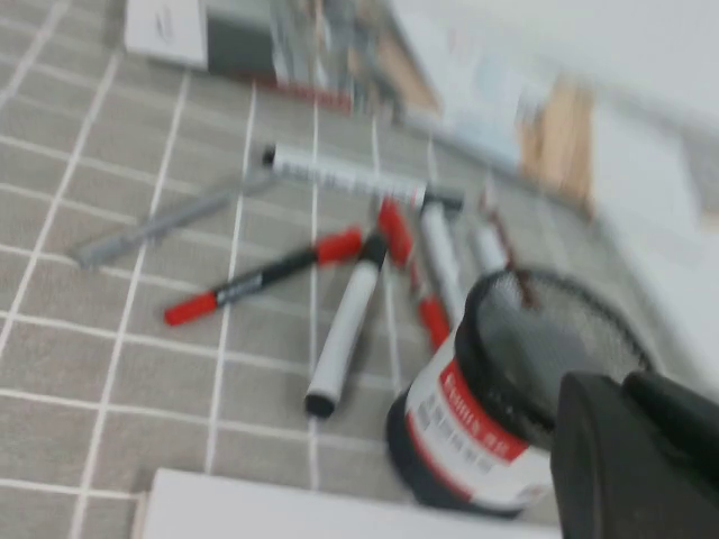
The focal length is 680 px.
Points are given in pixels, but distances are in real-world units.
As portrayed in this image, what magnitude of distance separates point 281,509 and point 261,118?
0.291 metres

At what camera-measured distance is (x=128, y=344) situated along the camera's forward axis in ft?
1.063

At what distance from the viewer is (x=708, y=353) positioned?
0.459m

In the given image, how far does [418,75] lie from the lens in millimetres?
575

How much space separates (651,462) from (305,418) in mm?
263

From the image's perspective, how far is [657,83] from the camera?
0.762 metres

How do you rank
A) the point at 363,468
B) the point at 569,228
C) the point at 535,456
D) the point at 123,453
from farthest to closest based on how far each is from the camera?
the point at 569,228
the point at 363,468
the point at 123,453
the point at 535,456

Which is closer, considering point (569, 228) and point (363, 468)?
point (363, 468)

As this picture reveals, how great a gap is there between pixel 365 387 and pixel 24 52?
0.307 m

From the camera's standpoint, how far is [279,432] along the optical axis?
322 mm

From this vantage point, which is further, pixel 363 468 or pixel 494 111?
pixel 494 111

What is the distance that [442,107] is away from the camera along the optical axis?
55.1cm

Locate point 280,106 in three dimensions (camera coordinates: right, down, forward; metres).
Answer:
(-0.054, -0.128, 0.506)

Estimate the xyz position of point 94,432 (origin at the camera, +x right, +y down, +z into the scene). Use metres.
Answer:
(-0.109, 0.065, 0.291)

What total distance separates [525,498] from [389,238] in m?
0.192

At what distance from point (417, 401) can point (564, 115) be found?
420 mm

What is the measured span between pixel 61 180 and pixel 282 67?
0.196 meters

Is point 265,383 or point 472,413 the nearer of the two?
point 472,413

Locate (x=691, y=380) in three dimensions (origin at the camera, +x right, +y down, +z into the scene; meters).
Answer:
(0.224, 0.067, 0.454)

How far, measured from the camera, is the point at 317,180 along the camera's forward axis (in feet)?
1.495

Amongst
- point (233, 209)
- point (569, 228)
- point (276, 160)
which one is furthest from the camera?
point (569, 228)

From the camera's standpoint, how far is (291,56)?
521 mm

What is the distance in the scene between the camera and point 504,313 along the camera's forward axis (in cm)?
32.3
